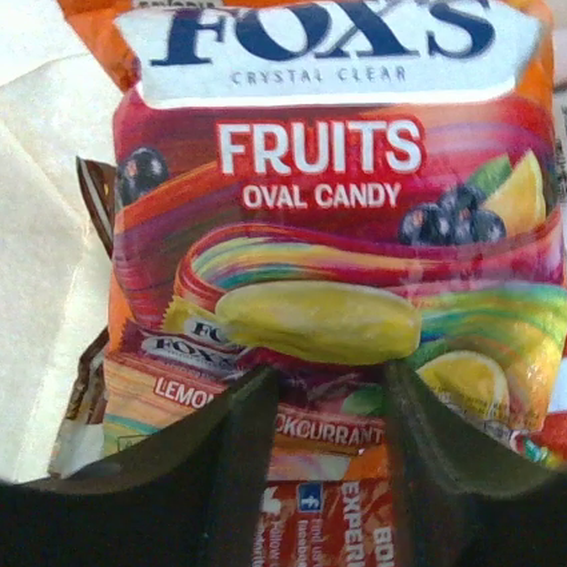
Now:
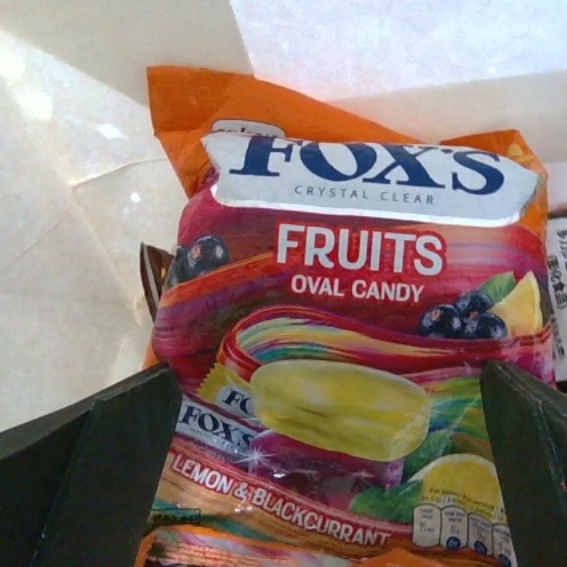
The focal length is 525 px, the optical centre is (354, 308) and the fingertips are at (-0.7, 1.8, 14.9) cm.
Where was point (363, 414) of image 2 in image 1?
[346, 332]
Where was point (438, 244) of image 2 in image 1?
[414, 131]
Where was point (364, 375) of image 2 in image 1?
[342, 294]
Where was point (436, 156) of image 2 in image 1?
[407, 11]
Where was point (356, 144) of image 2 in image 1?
[305, 6]
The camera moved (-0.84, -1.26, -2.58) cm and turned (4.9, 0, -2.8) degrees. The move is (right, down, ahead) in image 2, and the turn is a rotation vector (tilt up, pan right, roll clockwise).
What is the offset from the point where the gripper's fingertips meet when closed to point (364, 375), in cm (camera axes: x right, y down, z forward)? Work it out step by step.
Same point in image 1: (342, 294)
Lens distortion: small
Corrected for the turn = (342, 294) rotated by (-4.9, 0, 2.8) degrees = (342, 338)
Disparity in y = 338 - 375 = -37 px
Pixels from centre = 338 - 308 = 30 px
Depth = (focal length · move down - pixels from centre · move ahead) / disparity = (525 · (-1.26) - 30 · (-2.58)) / (-37) = (-661.5 - (-77.4)) / (-37) = -584.1 / (-37) = 15.8 cm
Right of the camera = (x - centre x) · depth / focal length = (364 - 354) · 15.8 / 525 = 0.3 cm
Down from the camera = (y - centre y) · depth / focal length = (375 - 308) · 15.8 / 525 = 2.0 cm
From the fingertips = (right, down, depth) - fingertips = (0.3, 2.0, 15.8) - (-0.7, 1.8, 14.9) = (1.0, 0.2, 0.9) cm
Would closing now pinch that exact spot? yes
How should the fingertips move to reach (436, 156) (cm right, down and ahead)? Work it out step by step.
Same point in image 1: (407, 11)
Lens distortion: small
Corrected for the turn = (407, 11) rotated by (-4.9, 0, 2.8) degrees = (418, 70)
Disparity in y = 70 - 156 = -86 px
Pixels from centre = 70 - 308 = -238 px
Depth = (focal length · move down - pixels from centre · move ahead) / disparity = (525 · (-1.26) - (-238) · (-2.58)) / (-86) = (-661.5 - 614.04) / (-86) = -1275.54 / (-86) = 14.8 cm
Right of the camera = (x - centre x) · depth / focal length = (436 - 354) · 14.8 / 525 = 2.3 cm
Down from the camera = (y - centre y) · depth / focal length = (156 - 308) · 14.8 / 525 = -4.3 cm
From the fingertips = (right, down, depth) - fingertips = (2.3, -4.3, 14.8) - (-0.7, 1.8, 14.9) = (3.0, -6.1, -0.1) cm
Would closing now pinch that exact spot? no
